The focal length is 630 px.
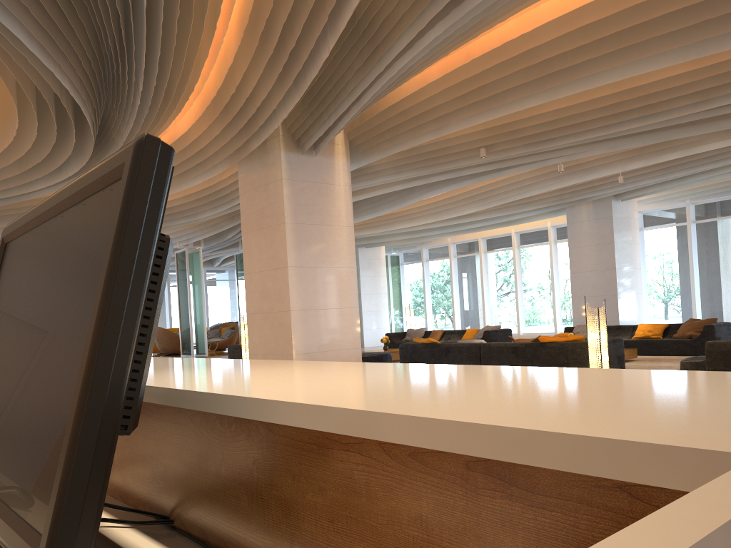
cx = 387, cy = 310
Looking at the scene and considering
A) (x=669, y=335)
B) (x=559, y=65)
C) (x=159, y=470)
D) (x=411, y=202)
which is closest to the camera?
(x=159, y=470)

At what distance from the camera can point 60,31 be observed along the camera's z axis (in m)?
5.66

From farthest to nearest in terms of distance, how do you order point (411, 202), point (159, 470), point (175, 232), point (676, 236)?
point (175, 232) > point (676, 236) > point (411, 202) > point (159, 470)

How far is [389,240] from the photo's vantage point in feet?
67.6

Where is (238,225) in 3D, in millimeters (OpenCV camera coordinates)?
(-3818, -2176, 16261)

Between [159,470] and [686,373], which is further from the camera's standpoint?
[159,470]

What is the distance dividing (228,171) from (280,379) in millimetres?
11574

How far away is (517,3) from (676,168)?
7.95m

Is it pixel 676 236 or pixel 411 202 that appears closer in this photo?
pixel 411 202

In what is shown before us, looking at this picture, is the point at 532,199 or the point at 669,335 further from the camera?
the point at 532,199

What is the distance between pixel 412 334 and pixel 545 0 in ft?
40.1

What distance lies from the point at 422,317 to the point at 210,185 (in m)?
12.7

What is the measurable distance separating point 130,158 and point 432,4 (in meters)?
5.20

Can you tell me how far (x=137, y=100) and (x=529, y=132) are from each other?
18.0 ft

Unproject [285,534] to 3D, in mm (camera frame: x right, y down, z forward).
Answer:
(-102, 224, 633)

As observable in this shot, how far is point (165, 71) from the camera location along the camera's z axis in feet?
21.7

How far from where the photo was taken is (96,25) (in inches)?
238

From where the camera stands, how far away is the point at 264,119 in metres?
7.78

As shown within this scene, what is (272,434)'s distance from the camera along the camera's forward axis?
643 mm

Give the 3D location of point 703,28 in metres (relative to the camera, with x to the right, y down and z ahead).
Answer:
(3.05, -2.72, 6.10)

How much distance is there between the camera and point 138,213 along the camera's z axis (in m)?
0.51

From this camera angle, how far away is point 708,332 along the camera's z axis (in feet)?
37.2

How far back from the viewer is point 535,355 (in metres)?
8.99
